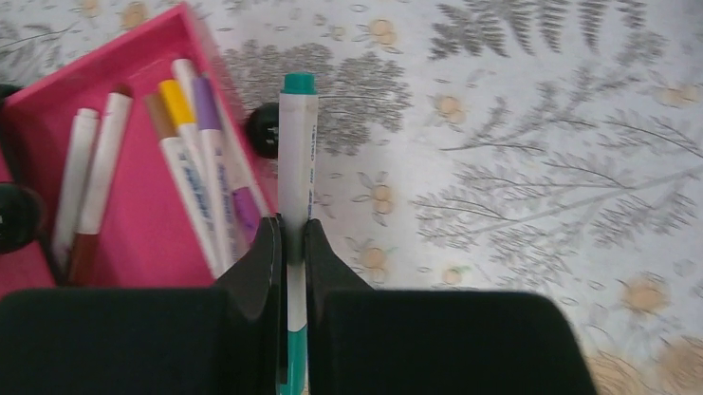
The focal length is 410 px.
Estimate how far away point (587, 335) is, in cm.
20.3
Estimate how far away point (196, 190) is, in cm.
23.3
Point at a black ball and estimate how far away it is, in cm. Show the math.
Pixel: (0, 216)
Endpoints: (0, 182), (0, 253)
Span in the image = 253 - 182 = 71 px
Real span ~ 2.9 cm
Depth = focal length * real span / span in the image = 410 * 2.9 / 71 = 16.7 cm
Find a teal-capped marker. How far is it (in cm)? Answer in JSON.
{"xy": [299, 95], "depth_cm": 13.5}
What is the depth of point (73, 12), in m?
0.285
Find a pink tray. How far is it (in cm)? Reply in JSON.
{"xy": [148, 252], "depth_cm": 24.5}
